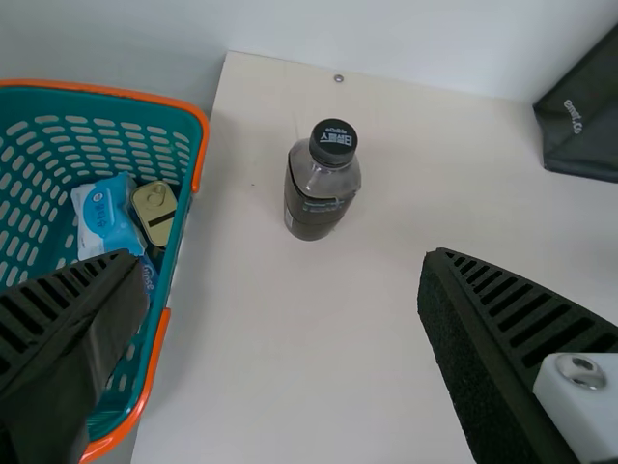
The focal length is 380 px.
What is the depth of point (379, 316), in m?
0.426
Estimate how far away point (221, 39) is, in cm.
53.3
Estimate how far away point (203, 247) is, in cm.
42.9
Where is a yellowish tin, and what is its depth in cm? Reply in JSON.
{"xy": [155, 212], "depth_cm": 53.4}
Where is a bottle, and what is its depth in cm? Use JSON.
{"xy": [323, 184], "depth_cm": 33.4}
